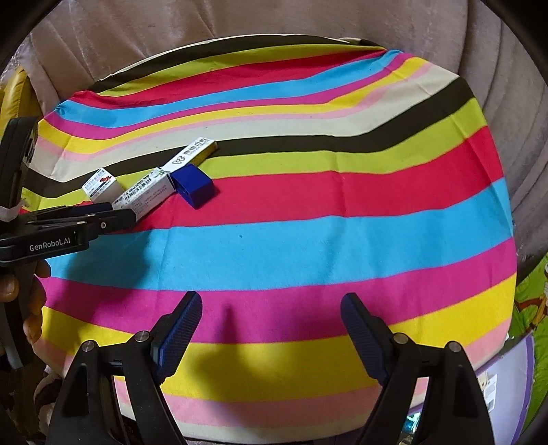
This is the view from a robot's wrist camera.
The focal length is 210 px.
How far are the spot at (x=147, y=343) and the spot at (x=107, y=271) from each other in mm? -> 155
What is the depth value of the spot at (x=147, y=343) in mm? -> 67
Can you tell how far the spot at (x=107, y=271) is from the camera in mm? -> 166
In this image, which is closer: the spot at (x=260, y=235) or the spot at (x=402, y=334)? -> spot at (x=402, y=334)
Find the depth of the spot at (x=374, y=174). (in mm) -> 222
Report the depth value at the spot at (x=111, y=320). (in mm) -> 139
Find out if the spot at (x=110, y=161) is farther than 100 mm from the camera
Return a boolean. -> True
